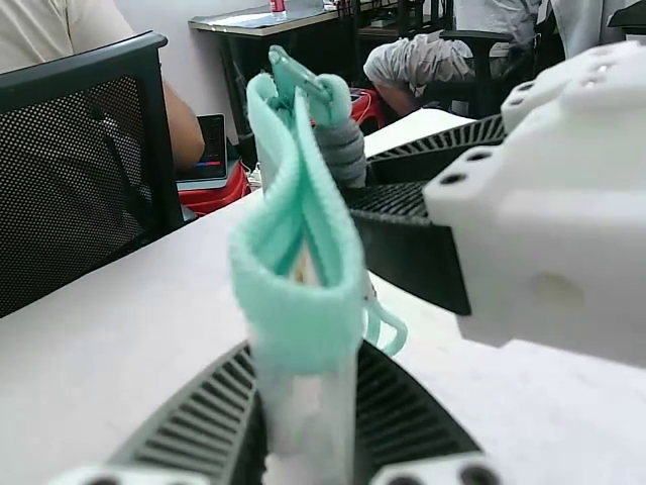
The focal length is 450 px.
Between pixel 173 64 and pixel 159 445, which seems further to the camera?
pixel 173 64

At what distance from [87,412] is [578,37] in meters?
1.71

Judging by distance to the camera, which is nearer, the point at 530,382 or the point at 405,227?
the point at 405,227

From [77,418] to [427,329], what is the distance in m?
0.24

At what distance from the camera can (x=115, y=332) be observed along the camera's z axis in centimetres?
35.9

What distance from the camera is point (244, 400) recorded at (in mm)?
96

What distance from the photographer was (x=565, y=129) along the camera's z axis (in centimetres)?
8.9

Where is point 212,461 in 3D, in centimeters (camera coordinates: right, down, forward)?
(-2.0, 4.0, 8.4)

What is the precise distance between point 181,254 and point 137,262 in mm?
41

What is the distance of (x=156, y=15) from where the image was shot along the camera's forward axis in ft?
7.29

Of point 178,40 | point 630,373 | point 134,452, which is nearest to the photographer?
point 134,452

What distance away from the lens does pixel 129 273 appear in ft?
1.37

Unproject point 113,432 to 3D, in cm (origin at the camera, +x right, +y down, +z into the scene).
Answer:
(-13.2, 12.0, 28.8)

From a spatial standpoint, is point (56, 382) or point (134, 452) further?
point (56, 382)

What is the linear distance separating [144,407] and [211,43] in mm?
2498

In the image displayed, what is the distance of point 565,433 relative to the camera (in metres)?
0.26

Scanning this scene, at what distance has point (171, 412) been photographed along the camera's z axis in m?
0.09

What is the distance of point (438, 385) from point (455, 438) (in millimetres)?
216

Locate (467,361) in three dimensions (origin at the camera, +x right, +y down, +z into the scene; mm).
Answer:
(96, 79, 304)

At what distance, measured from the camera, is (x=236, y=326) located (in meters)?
0.35

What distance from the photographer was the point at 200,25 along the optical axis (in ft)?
7.46

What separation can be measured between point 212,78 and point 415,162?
2601 millimetres

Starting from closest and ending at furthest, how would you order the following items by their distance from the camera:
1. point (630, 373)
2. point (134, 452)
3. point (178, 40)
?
point (134, 452) → point (630, 373) → point (178, 40)
